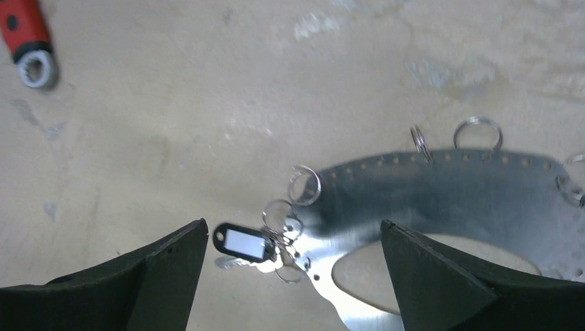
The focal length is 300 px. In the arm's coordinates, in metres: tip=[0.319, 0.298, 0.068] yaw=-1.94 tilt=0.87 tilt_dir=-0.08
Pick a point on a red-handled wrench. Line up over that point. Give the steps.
Red-handled wrench: pixel (25, 34)
Going straight down, the gripper lands at: (319, 210)
Offset right in the picture ≈ -0.246 m
Offset up in the picture ≈ 0.141 m
Picture right, in the arm's axes = (cos(yaw), sin(yaw)) = (cos(-1.94), sin(-1.94)) = (-0.361, -0.933)
Picture up, in the arm's axes = (-sin(yaw), cos(yaw)) = (0.933, -0.361)
Move = offset right × picture right + offset up × picture up = -0.246 × (-0.361, -0.933) + 0.141 × (0.933, -0.361) = (0.220, 0.179) m
Goal = tip + move = (0.319, 0.298) + (0.220, 0.179) = (0.539, 0.477) m
Length of the move = √(0.220² + 0.179²) = 0.284 m
Lined up to begin with (within 0.02 m)? 0.284 ≥ 0.02, so no
